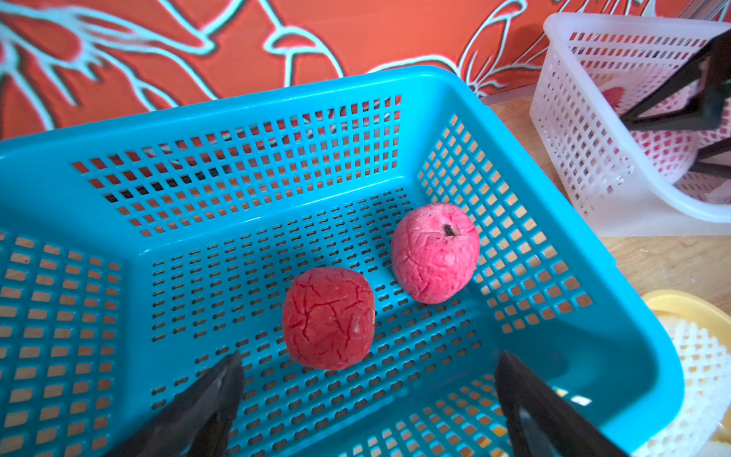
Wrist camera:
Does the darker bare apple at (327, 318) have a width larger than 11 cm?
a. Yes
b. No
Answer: b. No
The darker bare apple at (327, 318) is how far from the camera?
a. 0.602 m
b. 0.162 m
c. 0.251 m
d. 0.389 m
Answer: b. 0.162 m
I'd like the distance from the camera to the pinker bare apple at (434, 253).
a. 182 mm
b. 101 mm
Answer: a. 182 mm
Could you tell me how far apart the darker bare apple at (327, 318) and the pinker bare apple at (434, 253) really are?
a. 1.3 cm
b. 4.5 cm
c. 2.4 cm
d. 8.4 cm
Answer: d. 8.4 cm
